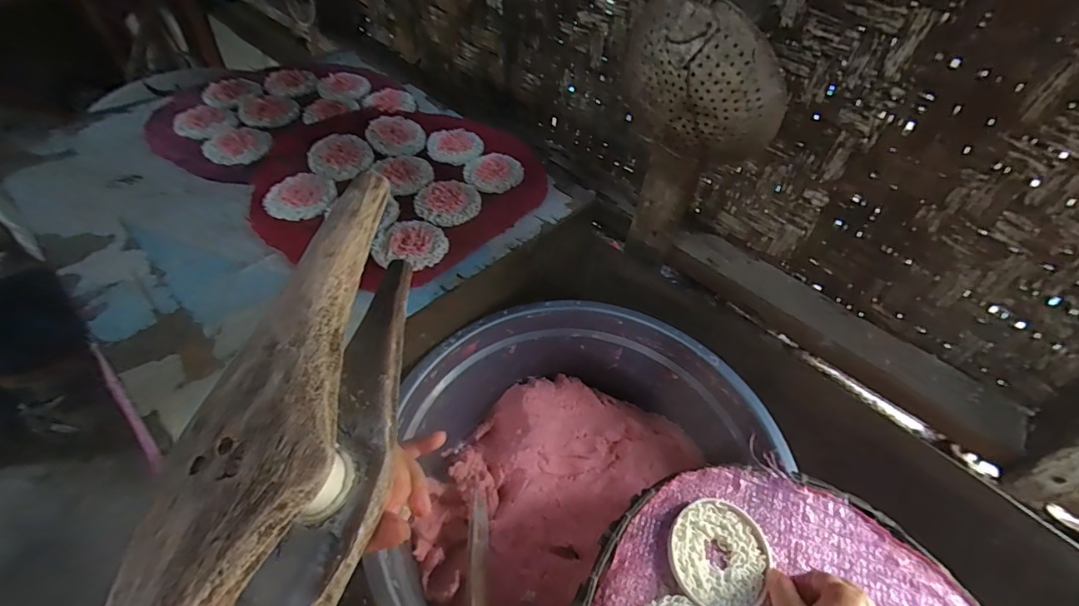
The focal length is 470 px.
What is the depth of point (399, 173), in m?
0.614
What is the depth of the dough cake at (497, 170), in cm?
63.1
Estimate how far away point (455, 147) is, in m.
0.662
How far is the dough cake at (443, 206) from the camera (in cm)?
58.3
